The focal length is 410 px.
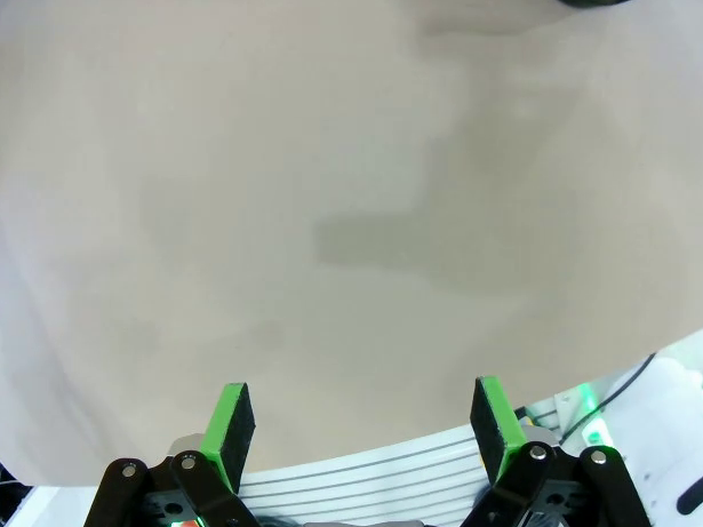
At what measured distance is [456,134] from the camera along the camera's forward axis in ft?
0.76

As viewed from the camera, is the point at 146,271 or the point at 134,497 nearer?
the point at 134,497

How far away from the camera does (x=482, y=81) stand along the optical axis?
0.22m

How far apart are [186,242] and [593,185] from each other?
0.28 m

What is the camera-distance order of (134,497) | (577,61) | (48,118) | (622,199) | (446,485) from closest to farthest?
(134,497) → (577,61) → (622,199) → (48,118) → (446,485)

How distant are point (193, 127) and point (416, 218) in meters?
0.16

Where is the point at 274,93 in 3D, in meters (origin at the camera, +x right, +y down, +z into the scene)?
(-0.047, -0.103, 0.235)

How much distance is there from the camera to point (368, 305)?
0.917 feet

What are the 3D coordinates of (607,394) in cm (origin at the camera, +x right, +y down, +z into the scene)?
(30.6, 15.6, 41.3)

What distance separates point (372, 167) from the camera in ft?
0.81

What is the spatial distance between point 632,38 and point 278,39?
0.729 feet

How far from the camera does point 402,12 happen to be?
0.684 feet

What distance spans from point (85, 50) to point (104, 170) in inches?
3.76

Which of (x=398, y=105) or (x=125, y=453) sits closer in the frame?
(x=398, y=105)

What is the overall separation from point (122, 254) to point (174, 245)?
51mm

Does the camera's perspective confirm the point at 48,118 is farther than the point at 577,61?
Yes

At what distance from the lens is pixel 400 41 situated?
0.21 metres

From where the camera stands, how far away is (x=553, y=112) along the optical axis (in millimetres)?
217

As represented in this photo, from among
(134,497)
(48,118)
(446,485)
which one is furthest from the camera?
(446,485)

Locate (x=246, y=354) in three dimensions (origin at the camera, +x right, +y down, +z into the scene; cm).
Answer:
(-8.1, 7.0, 30.9)

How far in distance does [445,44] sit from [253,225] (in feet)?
0.54

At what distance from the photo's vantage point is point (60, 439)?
1.340 feet

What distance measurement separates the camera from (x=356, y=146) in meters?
0.24
